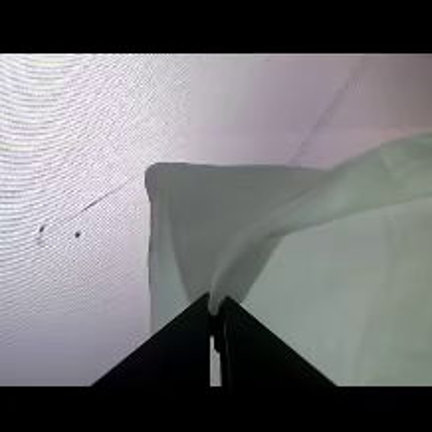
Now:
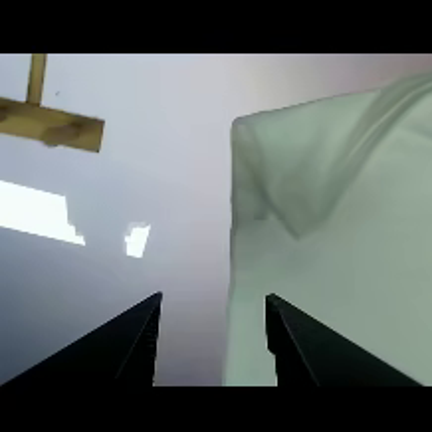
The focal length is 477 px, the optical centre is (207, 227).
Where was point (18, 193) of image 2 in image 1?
out of view
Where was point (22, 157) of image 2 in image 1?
out of view
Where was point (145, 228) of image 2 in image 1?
out of view
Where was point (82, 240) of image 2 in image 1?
out of view
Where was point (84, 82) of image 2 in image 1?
out of view
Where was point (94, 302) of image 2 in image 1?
out of view
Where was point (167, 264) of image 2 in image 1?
out of view
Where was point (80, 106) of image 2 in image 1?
out of view
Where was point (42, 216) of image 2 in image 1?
out of view
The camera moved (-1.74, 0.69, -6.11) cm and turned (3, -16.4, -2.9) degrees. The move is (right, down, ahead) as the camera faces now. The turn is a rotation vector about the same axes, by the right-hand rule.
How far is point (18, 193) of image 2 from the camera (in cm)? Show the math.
Match in image 1: out of view, so can't triangulate
Estimated depth ≈ 29.5 cm
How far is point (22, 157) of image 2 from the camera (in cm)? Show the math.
Match in image 1: out of view, so can't triangulate
Estimated depth ≈ 29.0 cm
